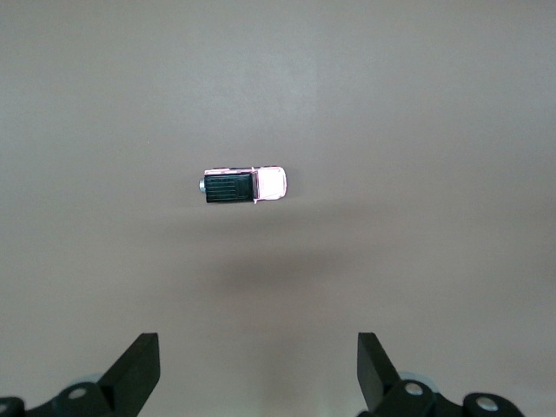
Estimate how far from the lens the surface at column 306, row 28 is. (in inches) 19.6
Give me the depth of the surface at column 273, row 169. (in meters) 0.521
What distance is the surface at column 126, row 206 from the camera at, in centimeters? 54.8
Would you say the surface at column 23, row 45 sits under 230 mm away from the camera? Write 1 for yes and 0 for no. 0
